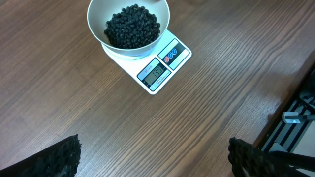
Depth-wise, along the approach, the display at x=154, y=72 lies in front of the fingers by 28.9 cm.
